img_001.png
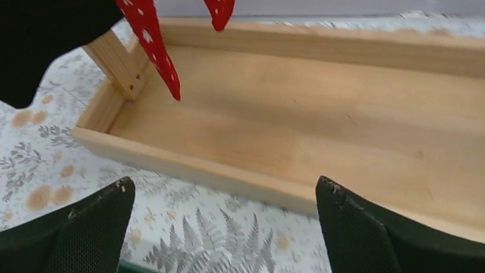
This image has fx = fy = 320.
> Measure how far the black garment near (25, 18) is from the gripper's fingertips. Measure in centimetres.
26.5
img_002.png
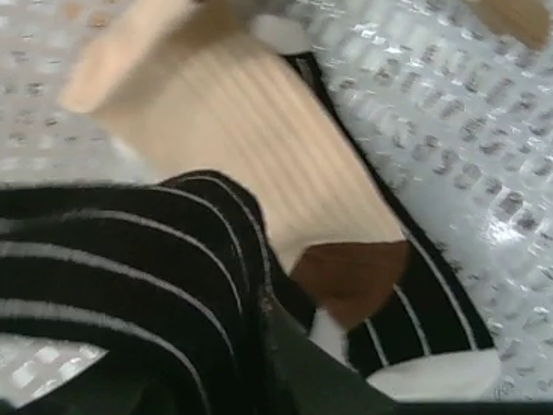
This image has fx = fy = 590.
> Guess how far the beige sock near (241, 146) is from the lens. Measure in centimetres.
22.2
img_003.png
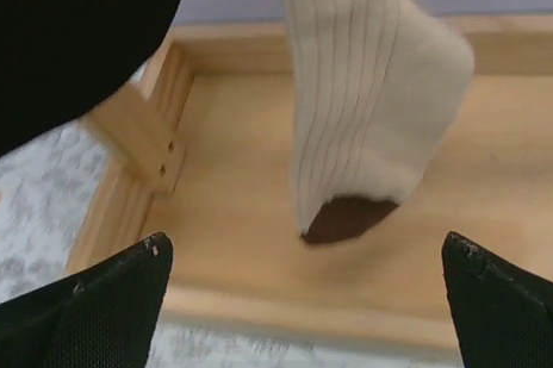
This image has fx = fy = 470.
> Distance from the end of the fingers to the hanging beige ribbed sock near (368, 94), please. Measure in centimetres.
6.0
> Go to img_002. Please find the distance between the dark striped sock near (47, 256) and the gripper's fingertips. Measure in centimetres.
5.7
